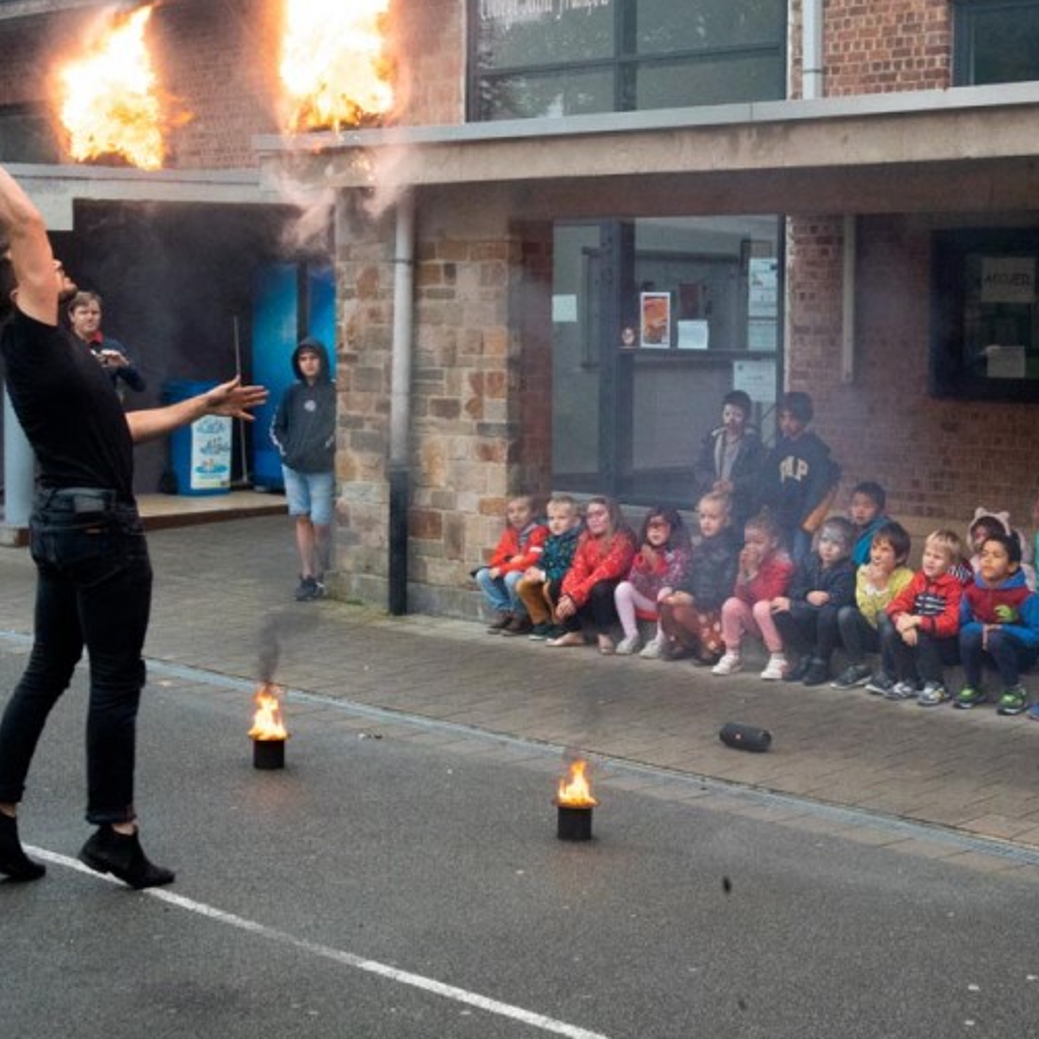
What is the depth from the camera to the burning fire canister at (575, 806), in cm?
688.3
